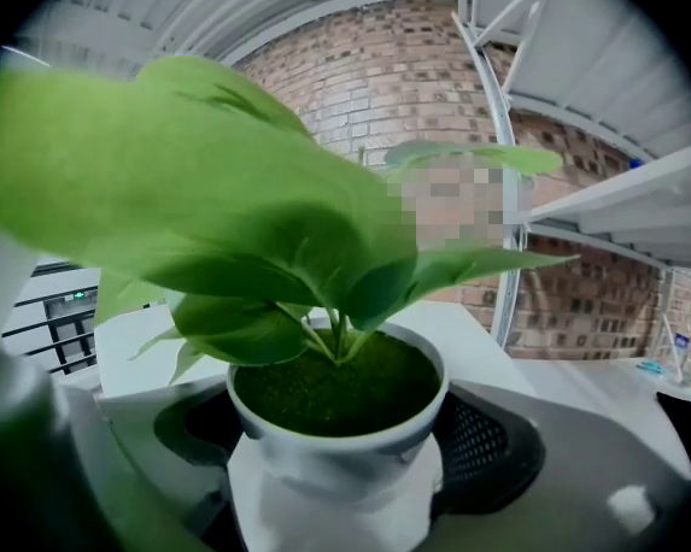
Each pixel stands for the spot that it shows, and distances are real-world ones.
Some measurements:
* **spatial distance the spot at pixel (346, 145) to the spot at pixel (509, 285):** 66 cm
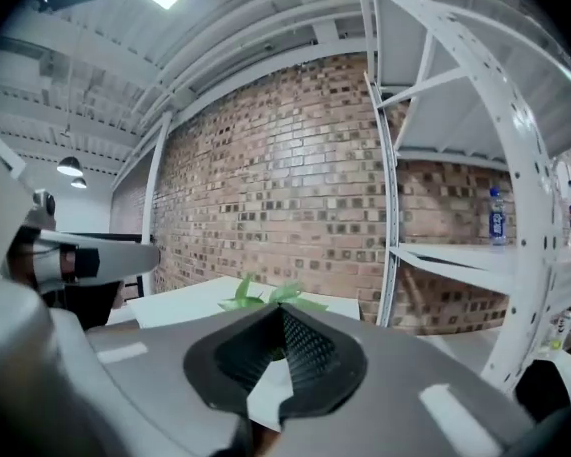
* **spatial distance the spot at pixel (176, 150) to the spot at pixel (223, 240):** 134 cm
